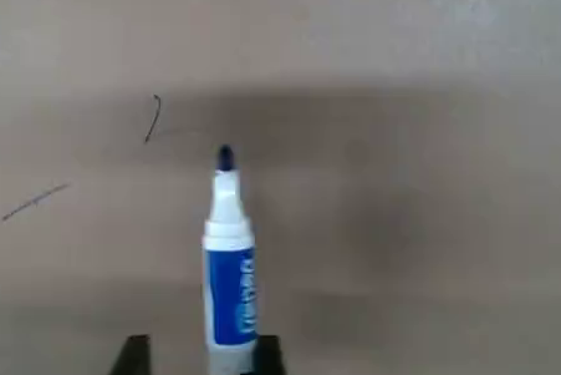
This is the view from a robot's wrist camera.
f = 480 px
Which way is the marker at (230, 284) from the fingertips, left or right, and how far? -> 0.008 m to the right
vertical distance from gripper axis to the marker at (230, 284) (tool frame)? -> 0.031 m up
